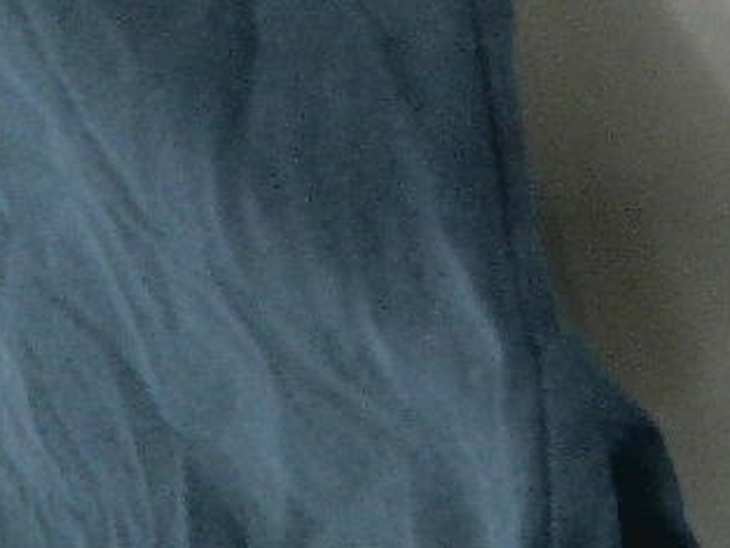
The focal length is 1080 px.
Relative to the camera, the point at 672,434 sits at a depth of 167 millimeters.
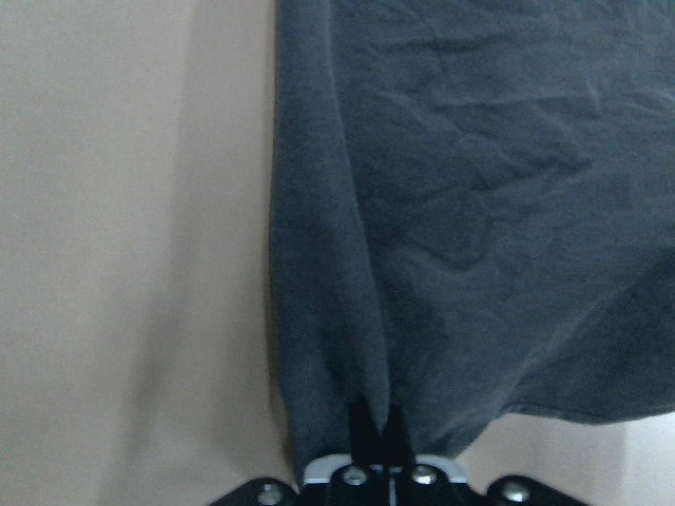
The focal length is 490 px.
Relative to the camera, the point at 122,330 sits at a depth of 142 millimeters.
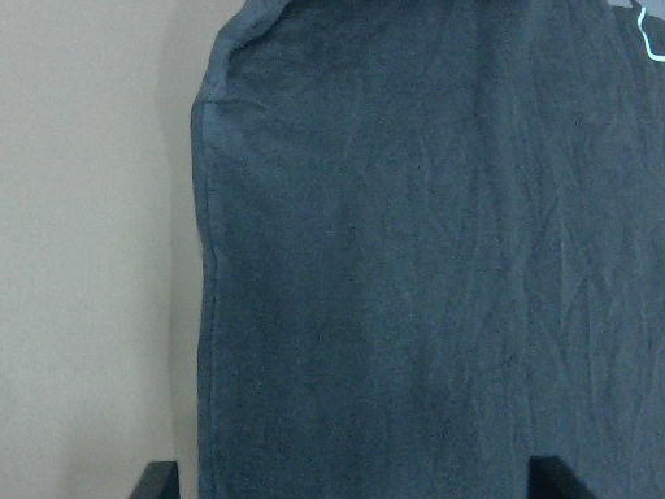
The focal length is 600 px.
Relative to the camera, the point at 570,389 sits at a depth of 281 millimeters.
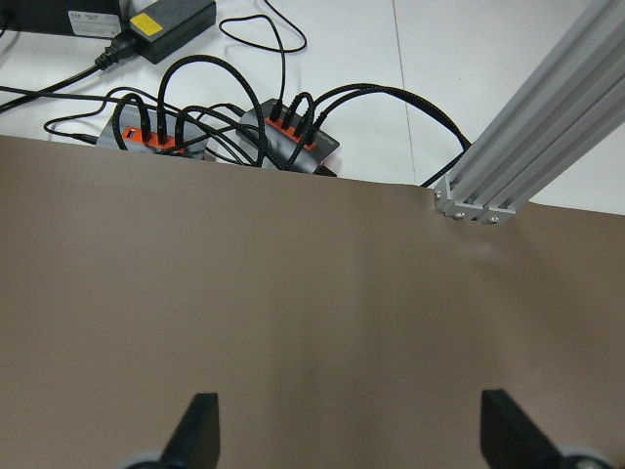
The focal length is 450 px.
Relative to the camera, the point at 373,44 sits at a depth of 603 millimeters.
